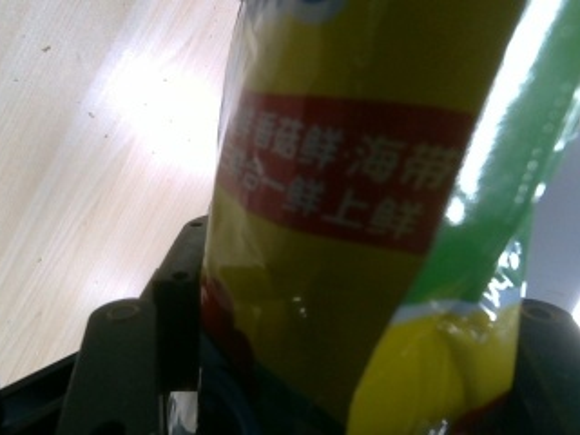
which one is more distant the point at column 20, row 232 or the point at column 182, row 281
point at column 20, row 232
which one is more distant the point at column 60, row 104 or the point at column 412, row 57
point at column 60, row 104
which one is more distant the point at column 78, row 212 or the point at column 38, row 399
point at column 78, row 212
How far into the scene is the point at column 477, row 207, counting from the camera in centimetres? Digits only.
5.2
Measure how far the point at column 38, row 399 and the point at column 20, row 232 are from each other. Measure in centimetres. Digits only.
19.6
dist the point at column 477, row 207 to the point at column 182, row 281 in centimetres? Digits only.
5.5
